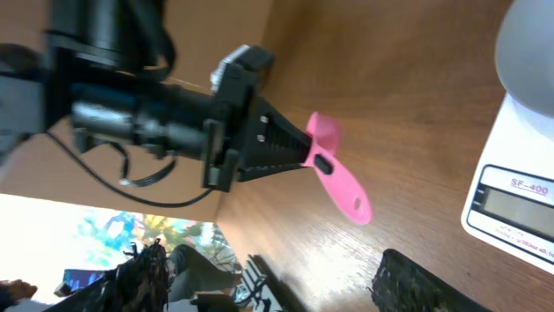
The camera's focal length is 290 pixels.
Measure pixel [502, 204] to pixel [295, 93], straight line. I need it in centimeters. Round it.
Around 45 centimetres.
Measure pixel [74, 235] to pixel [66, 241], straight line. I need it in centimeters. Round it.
Around 7 centimetres.
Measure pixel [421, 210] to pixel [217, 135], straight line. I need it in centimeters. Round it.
Around 23 centimetres.
